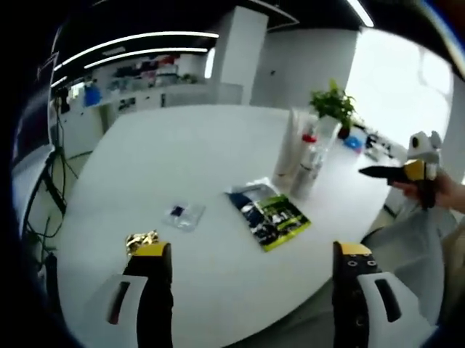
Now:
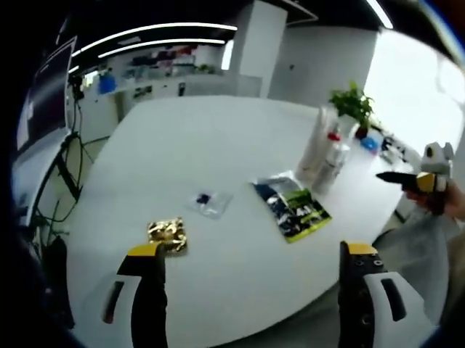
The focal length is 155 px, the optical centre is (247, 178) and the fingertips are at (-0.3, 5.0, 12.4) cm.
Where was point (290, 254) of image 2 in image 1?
[266, 263]
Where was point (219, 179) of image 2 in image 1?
[194, 190]
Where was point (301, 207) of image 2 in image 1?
[277, 214]
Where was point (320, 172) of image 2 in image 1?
[296, 176]
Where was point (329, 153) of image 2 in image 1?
[304, 156]
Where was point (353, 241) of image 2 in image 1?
[344, 241]
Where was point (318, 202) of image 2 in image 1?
[296, 207]
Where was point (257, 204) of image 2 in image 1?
[231, 213]
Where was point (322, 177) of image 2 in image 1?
[300, 182]
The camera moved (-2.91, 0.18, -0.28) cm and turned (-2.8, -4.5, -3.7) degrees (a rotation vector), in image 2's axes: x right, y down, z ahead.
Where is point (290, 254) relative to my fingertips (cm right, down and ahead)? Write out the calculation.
In image 1: (266, 263)
Lens distortion: too large to triangulate
Depth by eye ≈ 21.4 cm
Right of the camera ≈ 6.7 cm
Down from the camera ≈ 12.0 cm
From the fingertips = (right, down, depth) - fingertips = (6.7, 12.0, 21.4) - (-0.3, 5.0, 12.4) = (7.0, 7.0, 9.0) cm
Is that point where the fingertips would close? no
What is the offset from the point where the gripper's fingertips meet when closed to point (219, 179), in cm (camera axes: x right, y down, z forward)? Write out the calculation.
In image 1: (194, 190)
Lens distortion: too large to triangulate
Depth by eye ≈ 32.0 cm
Right of the camera = (x - centre x) × depth / focal length = (219 - 247) × 32.0 / 155 = -5.8 cm
Down from the camera = (y - centre y) × depth / focal length = (179 - 178) × 32.0 / 155 = 0.2 cm
From the fingertips = (right, down, depth) - fingertips = (-5.8, 0.2, 32.0) - (-0.3, 5.0, 12.4) = (-5.5, -4.8, 19.6) cm
Is that point where the fingertips would close? no
